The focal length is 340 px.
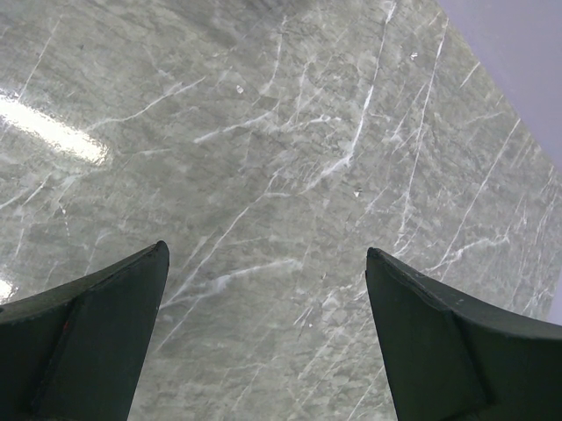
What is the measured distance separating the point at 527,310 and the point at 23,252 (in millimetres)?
788

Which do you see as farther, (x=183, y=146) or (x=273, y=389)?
(x=273, y=389)

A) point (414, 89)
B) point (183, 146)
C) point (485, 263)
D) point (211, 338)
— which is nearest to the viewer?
point (183, 146)

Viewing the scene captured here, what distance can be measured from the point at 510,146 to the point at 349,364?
0.456 meters

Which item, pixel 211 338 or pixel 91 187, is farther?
pixel 211 338

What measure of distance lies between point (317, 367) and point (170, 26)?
0.371 m

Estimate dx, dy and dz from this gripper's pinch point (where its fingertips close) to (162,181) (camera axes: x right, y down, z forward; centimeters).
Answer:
(-9.2, -4.4, 13.8)

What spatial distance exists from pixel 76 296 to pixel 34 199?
0.199 m

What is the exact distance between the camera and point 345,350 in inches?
16.08

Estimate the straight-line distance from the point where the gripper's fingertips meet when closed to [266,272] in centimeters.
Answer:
20.1

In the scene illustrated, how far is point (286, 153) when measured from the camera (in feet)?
1.140

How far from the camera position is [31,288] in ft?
0.804

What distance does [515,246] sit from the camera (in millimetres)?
607

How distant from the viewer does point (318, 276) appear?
0.379 m

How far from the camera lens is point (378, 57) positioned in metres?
0.404

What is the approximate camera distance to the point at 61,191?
251mm

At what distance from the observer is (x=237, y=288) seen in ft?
1.082

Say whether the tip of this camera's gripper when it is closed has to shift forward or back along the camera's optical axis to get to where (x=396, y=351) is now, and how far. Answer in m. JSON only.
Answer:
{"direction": "back", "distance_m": 0.039}

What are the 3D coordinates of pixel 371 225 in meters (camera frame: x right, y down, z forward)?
(0.110, 0.016, 0.416)

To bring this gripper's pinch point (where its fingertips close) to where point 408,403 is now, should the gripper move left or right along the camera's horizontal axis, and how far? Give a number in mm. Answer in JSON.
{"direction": "right", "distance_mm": 44}

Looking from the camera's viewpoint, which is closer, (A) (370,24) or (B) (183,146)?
(B) (183,146)

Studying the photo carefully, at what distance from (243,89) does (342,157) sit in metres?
0.134

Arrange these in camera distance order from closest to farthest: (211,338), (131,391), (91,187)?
(131,391) → (91,187) → (211,338)

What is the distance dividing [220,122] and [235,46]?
72mm

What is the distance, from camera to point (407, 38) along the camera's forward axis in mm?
427

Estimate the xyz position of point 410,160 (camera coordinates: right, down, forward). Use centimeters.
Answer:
(17.0, -6.9, 44.5)

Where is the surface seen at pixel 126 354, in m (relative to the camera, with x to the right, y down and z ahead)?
(-0.050, 0.046, 0.111)
